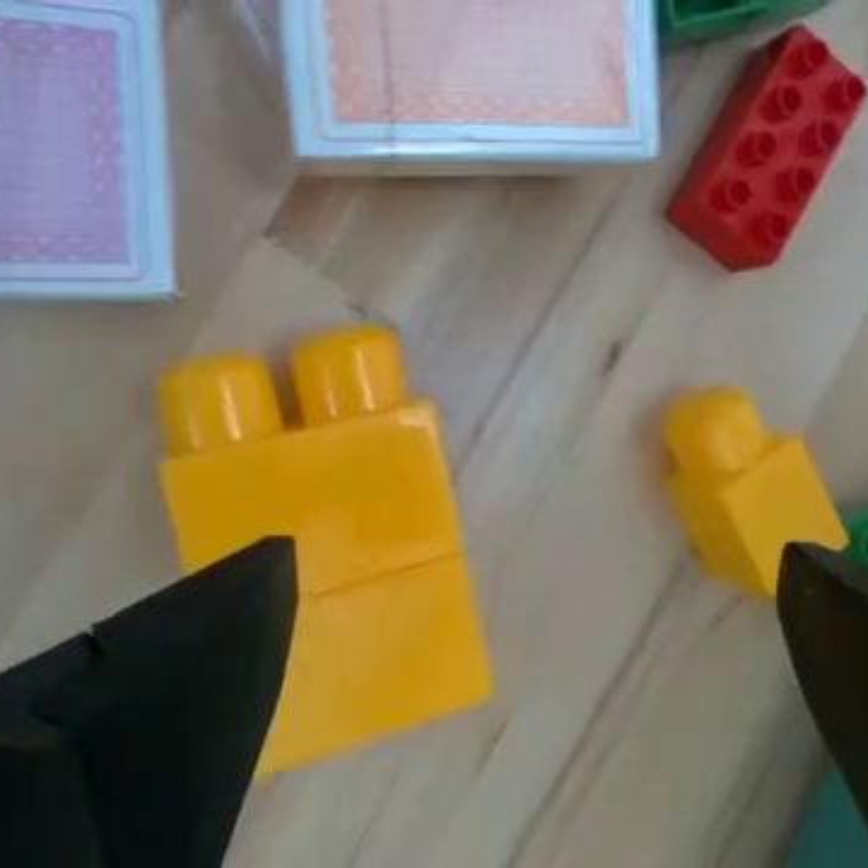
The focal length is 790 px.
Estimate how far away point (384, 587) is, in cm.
18.3
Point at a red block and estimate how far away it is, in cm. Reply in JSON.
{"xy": [772, 145], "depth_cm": 22.3}
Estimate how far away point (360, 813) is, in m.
0.218
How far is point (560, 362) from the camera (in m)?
0.228
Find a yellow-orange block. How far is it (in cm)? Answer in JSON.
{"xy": [329, 543], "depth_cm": 17.8}
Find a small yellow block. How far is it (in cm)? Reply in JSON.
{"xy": [753, 493], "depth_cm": 21.6}
